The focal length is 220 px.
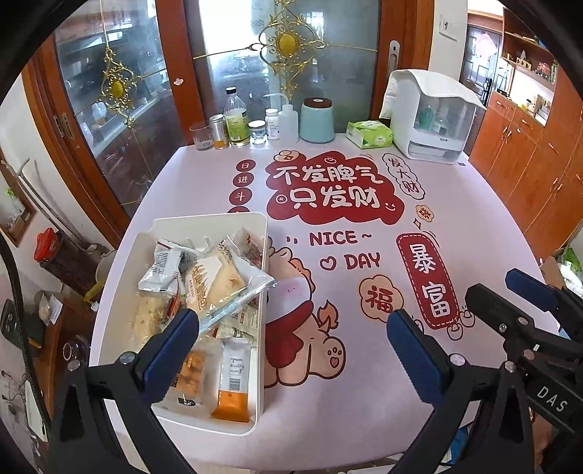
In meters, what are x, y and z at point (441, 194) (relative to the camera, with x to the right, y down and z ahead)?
(0.420, -0.147, 0.505)

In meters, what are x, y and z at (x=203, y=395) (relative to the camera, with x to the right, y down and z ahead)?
(-0.116, 0.198, 0.234)

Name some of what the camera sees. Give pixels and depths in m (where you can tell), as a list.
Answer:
- table [474,226]: 0.433 m
- clear-wrapped sandwich bread pack [215,281]
- silver-and-white packet [162,270]: 0.331 m
- orange-ended snack packet [233,387]: 0.252 m
- white bin [255,233]: 0.379 m

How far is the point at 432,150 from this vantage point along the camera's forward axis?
56.9cm

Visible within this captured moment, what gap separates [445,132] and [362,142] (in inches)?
11.08

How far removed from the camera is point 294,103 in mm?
641

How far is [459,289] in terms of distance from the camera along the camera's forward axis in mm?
339

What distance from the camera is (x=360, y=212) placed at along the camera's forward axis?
1.524 ft

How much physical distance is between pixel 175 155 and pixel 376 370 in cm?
83.6

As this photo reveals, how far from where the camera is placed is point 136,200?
3.120 feet

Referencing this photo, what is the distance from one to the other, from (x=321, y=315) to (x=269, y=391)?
141 millimetres

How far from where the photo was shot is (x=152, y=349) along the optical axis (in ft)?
0.223

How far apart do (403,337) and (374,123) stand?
710mm

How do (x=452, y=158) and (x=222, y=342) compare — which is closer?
(x=222, y=342)

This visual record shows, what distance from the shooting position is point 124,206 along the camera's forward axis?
975 mm

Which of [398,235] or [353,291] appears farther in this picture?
[398,235]

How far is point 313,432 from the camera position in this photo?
227mm

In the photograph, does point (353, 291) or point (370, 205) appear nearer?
point (353, 291)
